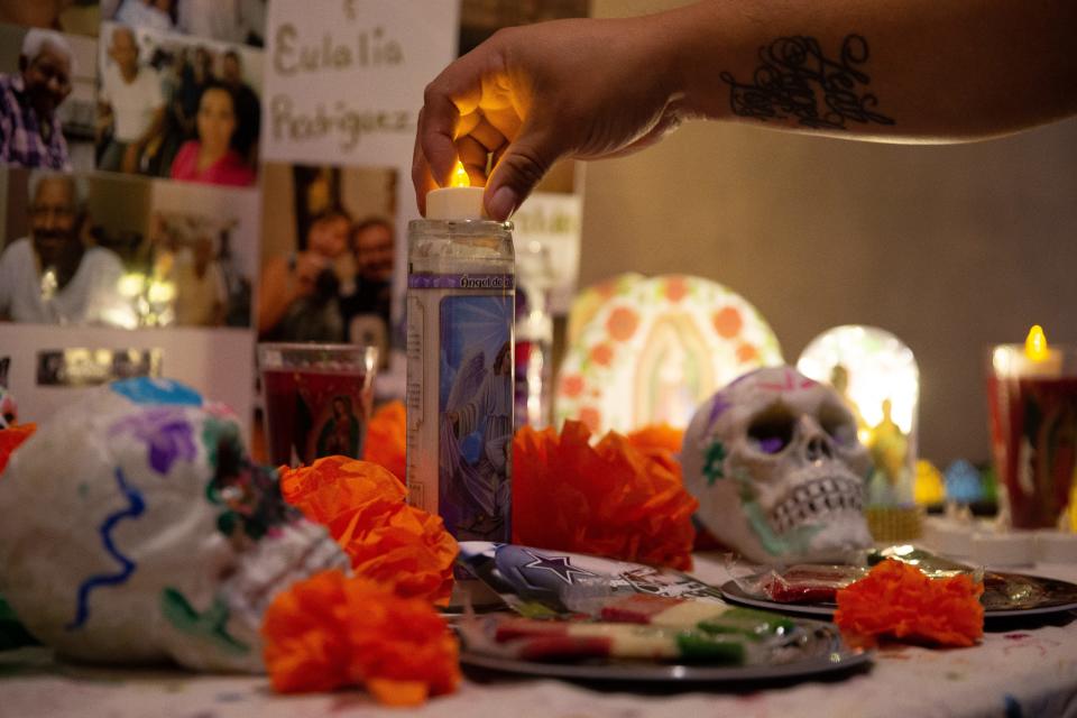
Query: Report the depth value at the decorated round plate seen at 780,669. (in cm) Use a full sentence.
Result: Looking through the camera, the decorated round plate seen at 780,669 is about 83.8 cm away.
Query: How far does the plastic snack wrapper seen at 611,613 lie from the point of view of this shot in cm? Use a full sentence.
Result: From the viewpoint of this photo, the plastic snack wrapper seen at 611,613 is 88.9 cm away.
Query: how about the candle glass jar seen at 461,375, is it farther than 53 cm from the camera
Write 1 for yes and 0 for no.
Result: 1
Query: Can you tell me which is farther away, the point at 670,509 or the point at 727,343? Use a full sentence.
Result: Out of the point at 670,509 and the point at 727,343, the one further from the camera is the point at 727,343.
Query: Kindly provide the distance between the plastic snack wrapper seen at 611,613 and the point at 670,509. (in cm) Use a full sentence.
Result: The plastic snack wrapper seen at 611,613 and the point at 670,509 sit about 20.0 cm from each other.
